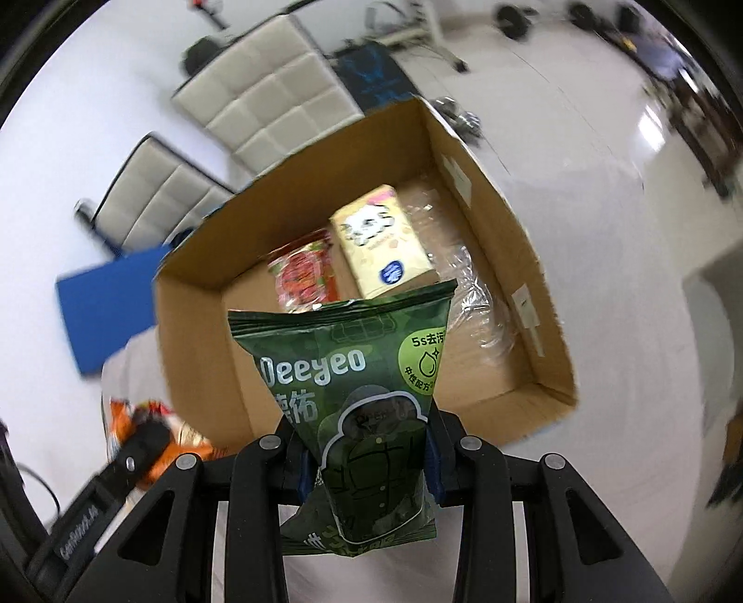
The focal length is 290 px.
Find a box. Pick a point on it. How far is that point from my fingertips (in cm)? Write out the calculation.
Where the fingertips would meet: at (373, 391), depth: about 12.9 cm
Box: at (385, 256), depth: about 22.1 cm
Forward = object depth - fingertip depth = 22.1 - 12.9 = 9.2 cm
Right of the fingertips: about 1.0 cm
Down from the fingertips: about -8.1 cm
Straight-line distance = sqrt(forward^2 + right^2 + down^2) = sqrt(9.2^2 + 1.0^2 + (-8.1)^2) = 12.3 cm
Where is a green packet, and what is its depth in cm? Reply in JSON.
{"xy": [349, 371], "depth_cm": 8.2}
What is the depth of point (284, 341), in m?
0.082
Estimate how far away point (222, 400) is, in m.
0.290
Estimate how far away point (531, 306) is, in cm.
16.8
